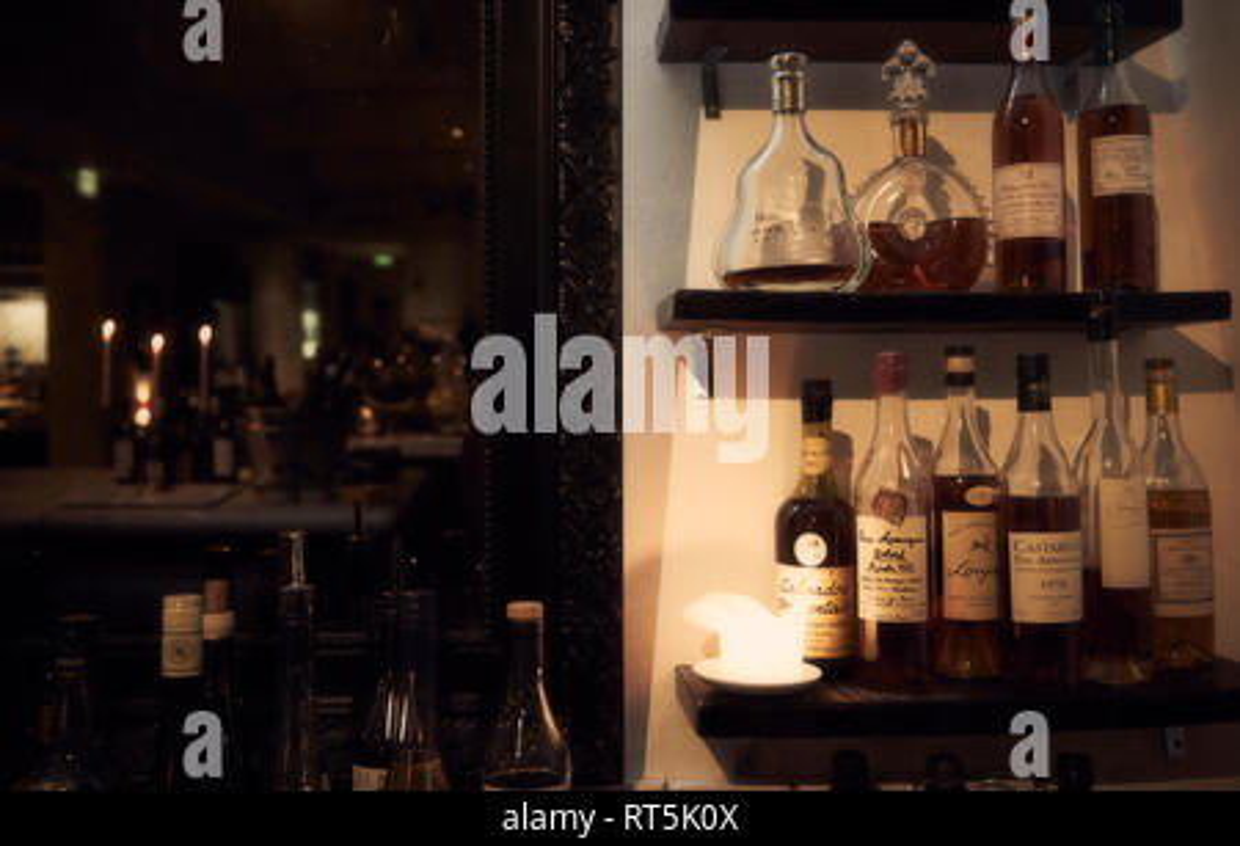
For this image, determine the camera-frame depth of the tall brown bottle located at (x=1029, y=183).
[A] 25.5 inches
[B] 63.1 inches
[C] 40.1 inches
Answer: B
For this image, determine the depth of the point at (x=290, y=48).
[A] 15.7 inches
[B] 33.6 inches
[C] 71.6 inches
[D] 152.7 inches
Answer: C
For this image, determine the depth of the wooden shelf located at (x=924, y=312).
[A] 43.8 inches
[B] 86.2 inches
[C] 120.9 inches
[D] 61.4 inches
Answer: D
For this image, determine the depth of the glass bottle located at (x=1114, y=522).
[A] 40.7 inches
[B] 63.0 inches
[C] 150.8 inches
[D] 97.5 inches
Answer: B
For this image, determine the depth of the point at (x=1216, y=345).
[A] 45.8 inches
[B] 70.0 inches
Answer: B
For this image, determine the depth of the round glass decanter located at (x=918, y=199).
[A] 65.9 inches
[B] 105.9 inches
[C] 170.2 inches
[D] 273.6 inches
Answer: A
